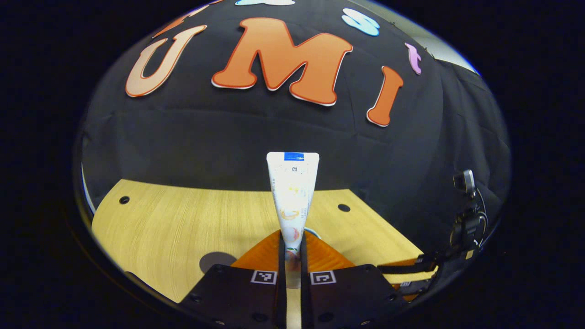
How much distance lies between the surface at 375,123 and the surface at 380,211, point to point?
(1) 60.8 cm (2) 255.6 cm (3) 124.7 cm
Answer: (1) 60.8 cm
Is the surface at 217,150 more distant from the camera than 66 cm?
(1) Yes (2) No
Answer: (2) No
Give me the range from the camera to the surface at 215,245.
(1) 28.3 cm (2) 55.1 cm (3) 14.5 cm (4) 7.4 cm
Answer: (1) 28.3 cm
